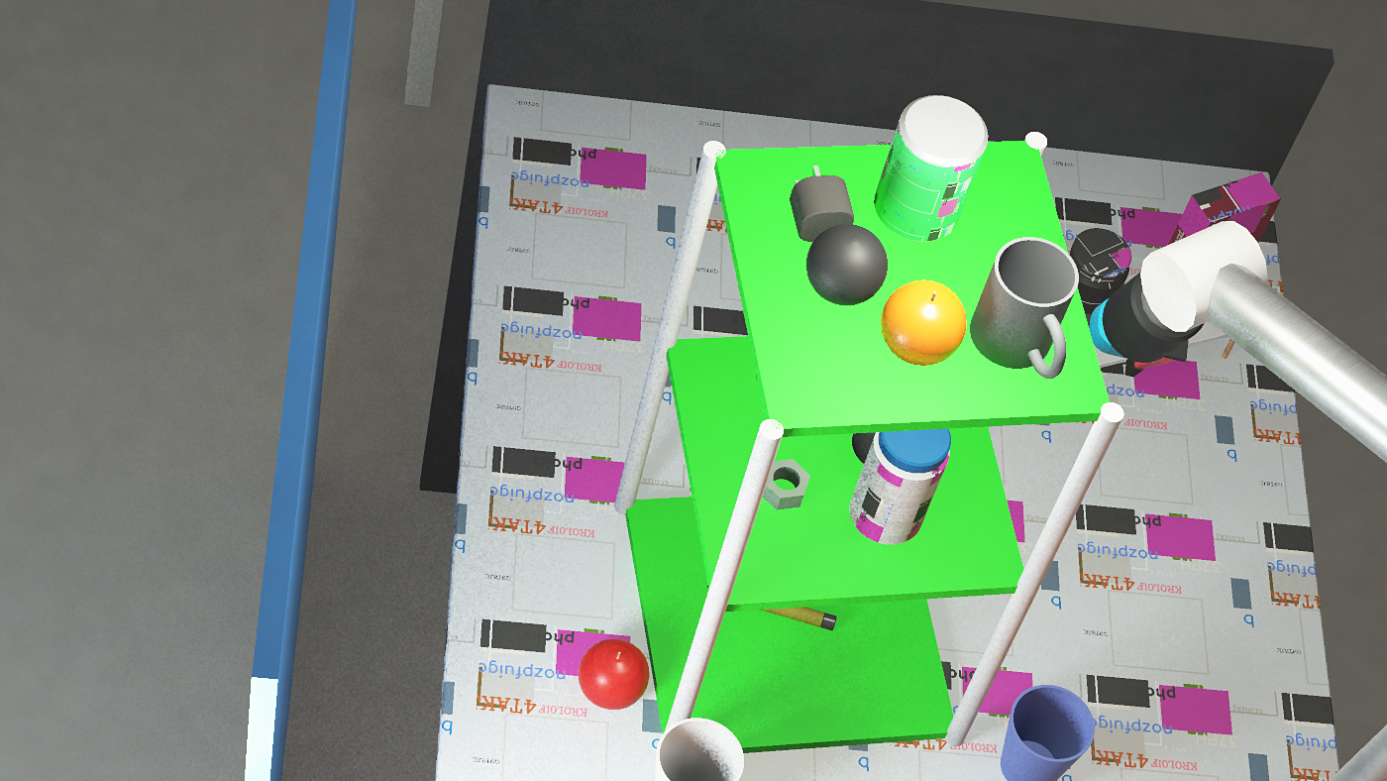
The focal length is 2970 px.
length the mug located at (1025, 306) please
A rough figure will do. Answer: 0.1 m
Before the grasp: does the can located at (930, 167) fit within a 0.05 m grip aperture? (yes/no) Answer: no
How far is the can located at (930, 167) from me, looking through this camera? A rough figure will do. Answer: 2.4 m
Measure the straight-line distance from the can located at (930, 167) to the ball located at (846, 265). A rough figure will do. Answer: 0.1 m
